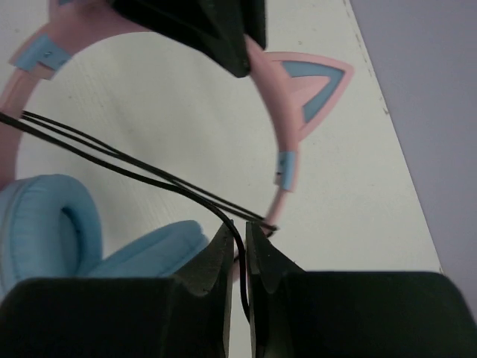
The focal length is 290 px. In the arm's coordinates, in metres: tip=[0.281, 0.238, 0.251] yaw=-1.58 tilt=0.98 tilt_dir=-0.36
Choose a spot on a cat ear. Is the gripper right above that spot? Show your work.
Cat ear: pixel (317, 80)
Where the gripper would land: (148, 210)
Offset right in the image ≈ 0.050 m
Offset up in the image ≈ 0.083 m
Image right, in the arm's axes = (cos(yaw), sin(yaw)) = (cos(-1.58), sin(-1.58)) = (-0.009, -1.000)
Image up, in the arm's axes = (-sin(yaw), cos(yaw)) = (1.000, -0.009)
Move = offset right × image right + offset up × image up = 0.050 × (-0.009, -1.000) + 0.083 × (1.000, -0.009) = (0.083, -0.051) m
Target = tip + move = (0.281, 0.238) + (0.083, -0.051) = (0.364, 0.187) m
Distance to move = √(0.083² + (-0.051)²) = 0.097 m
Lined up (within 0.02 m)? 0.097 ≥ 0.02, so no
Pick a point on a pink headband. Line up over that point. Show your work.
Pink headband: pixel (78, 24)
Where the gripper would land: (148, 210)
Offset right in the image ≈ -0.075 m
Offset up in the image ≈ 0.106 m
Image right, in the arm's axes = (cos(yaw), sin(yaw)) = (cos(-1.58), sin(-1.58)) = (-0.009, -1.000)
Image up, in the arm's axes = (-sin(yaw), cos(yaw)) = (1.000, -0.009)
Move = offset right × image right + offset up × image up = -0.075 × (-0.009, -1.000) + 0.106 × (1.000, -0.009) = (0.107, 0.074) m
Target = tip + move = (0.281, 0.238) + (0.107, 0.074) = (0.388, 0.312) m
Distance to move = √(0.107² + 0.074²) = 0.130 m
Lined up to begin with (within 0.02 m)? 0.130 ≥ 0.02, so no
